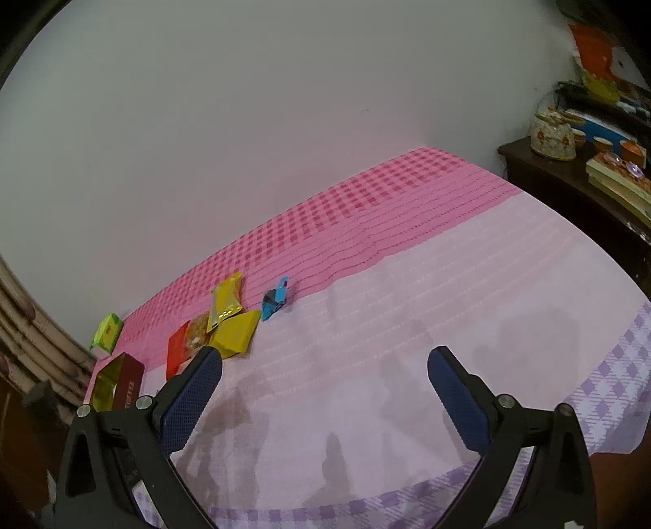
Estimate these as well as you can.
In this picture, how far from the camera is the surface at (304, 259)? Roughly 38.0 cm from the viewpoint.
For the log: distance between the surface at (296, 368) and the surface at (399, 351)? Roughly 10.8 cm in a straight line.
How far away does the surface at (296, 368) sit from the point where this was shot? Close to 24.9 cm.
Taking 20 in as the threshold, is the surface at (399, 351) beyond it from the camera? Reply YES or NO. NO
